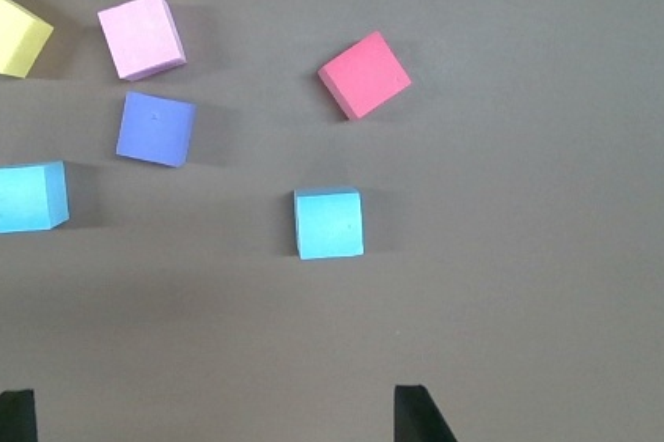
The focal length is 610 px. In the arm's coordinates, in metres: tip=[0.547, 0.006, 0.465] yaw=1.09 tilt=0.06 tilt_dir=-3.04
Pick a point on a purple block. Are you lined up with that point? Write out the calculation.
Purple block: at (156, 129)
Where the gripper would land: (255, 203)
Offset right in the picture ≈ -0.089 m
Offset up in the picture ≈ 0.077 m
Picture right, in the arm's axes = (cos(yaw), sin(yaw)) = (cos(1.09), sin(1.09)) = (0.462, 0.887)
Picture up, in the arm's axes = (-sin(yaw), cos(yaw)) = (-0.887, 0.462)
Move = offset right * picture right + offset up * picture up = -0.089 * (0.462, 0.887) + 0.077 * (-0.887, 0.462) = (-0.109, -0.043) m
New position = tip + move = (0.547, 0.006) + (-0.109, -0.043) = (0.438, -0.037) m
Distance to move = sqrt((-0.109)^2 + (-0.043)^2) = 0.117 m
Lined up (within 0.02 m)? 0.117 >= 0.02, so no
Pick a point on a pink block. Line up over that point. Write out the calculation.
Pink block: at (142, 38)
Where the gripper would land: (255, 203)
Offset right in the picture ≈ -0.099 m
Offset up in the picture ≈ 0.160 m
Picture right, in the arm's axes = (cos(yaw), sin(yaw)) = (cos(1.09), sin(1.09)) = (0.462, 0.887)
Picture up, in the arm's axes = (-sin(yaw), cos(yaw)) = (-0.887, 0.462)
Move = offset right * picture right + offset up * picture up = -0.099 * (0.462, 0.887) + 0.160 * (-0.887, 0.462) = (-0.188, -0.014) m
New position = tip + move = (0.547, 0.006) + (-0.188, -0.014) = (0.359, -0.008) m
Distance to move = sqrt((-0.188)^2 + (-0.014)^2) = 0.189 m
Lined up already (within 0.02 m)? 0.189 >= 0.02, so no
